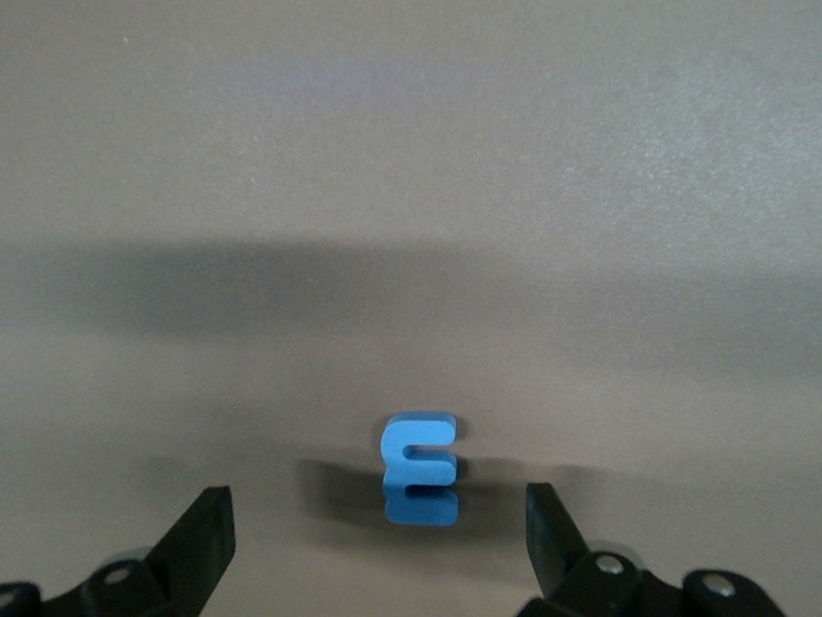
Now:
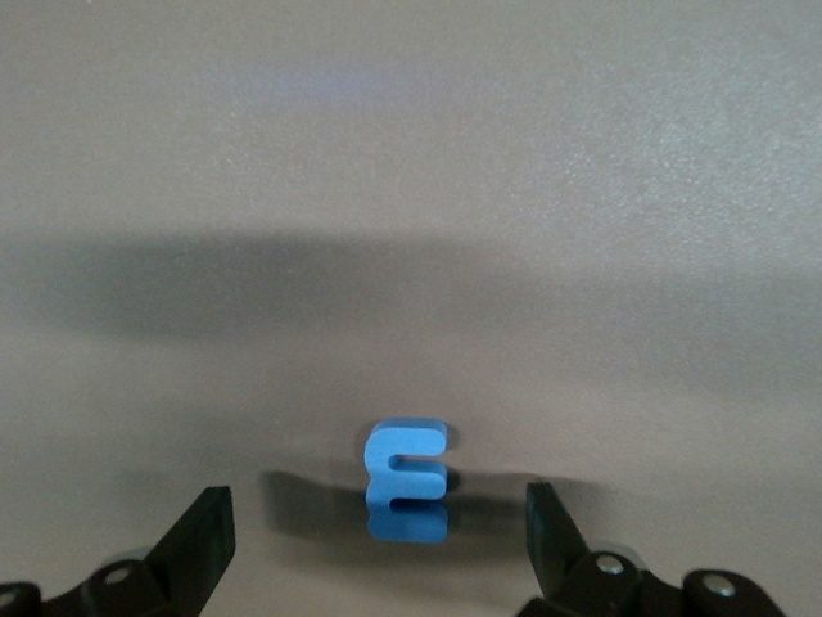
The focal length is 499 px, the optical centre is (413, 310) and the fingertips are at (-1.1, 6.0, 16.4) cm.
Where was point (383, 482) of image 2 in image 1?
[398, 470]
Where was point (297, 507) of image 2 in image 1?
[318, 493]
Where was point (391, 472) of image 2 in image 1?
[405, 461]
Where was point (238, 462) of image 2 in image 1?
[261, 452]
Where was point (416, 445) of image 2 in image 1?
[428, 436]
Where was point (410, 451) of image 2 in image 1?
[422, 442]
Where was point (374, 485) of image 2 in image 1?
[390, 473]
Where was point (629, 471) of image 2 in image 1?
[625, 457]
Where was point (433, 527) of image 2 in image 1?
[445, 511]
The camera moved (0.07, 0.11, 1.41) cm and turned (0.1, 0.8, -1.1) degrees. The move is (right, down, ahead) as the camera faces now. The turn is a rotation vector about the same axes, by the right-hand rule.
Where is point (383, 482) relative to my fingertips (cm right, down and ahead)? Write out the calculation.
Match in image 1: (398, 470)
Lens distortion: small
With the camera's turn undone = (398, 470) rotated by (-0.1, -0.8, 1.1) degrees = (388, 471)
Disparity in y = 471 - 482 = -11 px
Pixels from centre = 471 - 310 = 161 px
Depth = (focal length * move down - pixels from centre * move ahead) / disparity = (499 * 0.11 - 161 * 1.41) / (-11) = (54.89 - 227.01) / (-11) = -172.12 / (-11) = 15.6 cm
Right of the camera = (x - centre x) * depth / focal length = (383 - 413) * 15.6 / 499 = -0.9 cm
Down from the camera = (y - centre y) * depth / focal length = (482 - 310) * 15.6 / 499 = 5.4 cm
From the fingertips = (right, down, depth) - fingertips = (-0.9, 5.4, 15.6) - (-1.1, 6.0, 16.4) = (0.2, -0.6, -0.8) cm
If I closed now, would that point be between the fingertips? yes
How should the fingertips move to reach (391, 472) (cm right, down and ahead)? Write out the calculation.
Match in image 1: (405, 461)
Lens distortion: small, but the point shifts too little to triangulate reliably
Depth ~ 14.7 cm
Right of the camera = (x - centre x) * depth / focal length = (391 - 413) * 14.7 / 499 = -0.6 cm
Down from the camera = (y - centre y) * depth / focal length = (472 - 310) * 14.7 / 499 = 4.8 cm
From the fingertips = (right, down, depth) - fingertips = (-0.6, 4.8, 14.7) - (-1.1, 6.0, 16.4) = (0.5, -1.2, -1.7) cm
If I closed now, would that point be between the fingertips? maybe
